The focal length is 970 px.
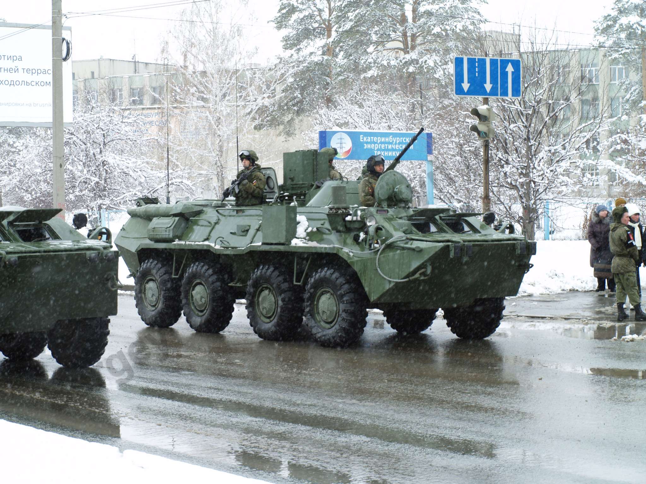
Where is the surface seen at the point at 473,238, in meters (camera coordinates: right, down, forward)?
(1.61, -0.04, 10.40)

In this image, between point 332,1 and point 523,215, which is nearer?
point 523,215

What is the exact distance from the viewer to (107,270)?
8.79 m

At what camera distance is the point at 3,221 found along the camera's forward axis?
29.5 ft

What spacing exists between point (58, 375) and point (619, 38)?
34939mm

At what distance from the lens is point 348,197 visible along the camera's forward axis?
464 inches

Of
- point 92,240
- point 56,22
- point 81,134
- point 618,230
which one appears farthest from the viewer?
point 81,134

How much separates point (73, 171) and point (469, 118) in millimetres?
14637

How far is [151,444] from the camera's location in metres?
6.14

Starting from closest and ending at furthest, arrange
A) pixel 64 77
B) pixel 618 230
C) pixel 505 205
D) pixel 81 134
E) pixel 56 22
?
1. pixel 618 230
2. pixel 56 22
3. pixel 505 205
4. pixel 64 77
5. pixel 81 134

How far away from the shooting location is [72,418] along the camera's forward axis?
6984 millimetres

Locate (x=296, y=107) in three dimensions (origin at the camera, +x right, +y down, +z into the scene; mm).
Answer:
(-1035, -5152, 37250)

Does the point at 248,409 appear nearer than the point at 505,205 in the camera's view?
Yes

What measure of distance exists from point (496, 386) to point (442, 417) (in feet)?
4.29

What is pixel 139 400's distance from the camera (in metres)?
7.59

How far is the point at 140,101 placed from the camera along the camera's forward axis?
5222cm

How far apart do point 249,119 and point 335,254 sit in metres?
26.2

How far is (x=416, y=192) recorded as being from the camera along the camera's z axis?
30.1 m

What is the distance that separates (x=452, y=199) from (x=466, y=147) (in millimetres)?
1383

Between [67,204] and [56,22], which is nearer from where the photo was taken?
[56,22]

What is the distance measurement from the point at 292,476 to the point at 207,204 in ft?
26.4

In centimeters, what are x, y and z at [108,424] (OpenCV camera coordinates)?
(-149, 127, 676)

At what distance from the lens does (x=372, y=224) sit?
403 inches
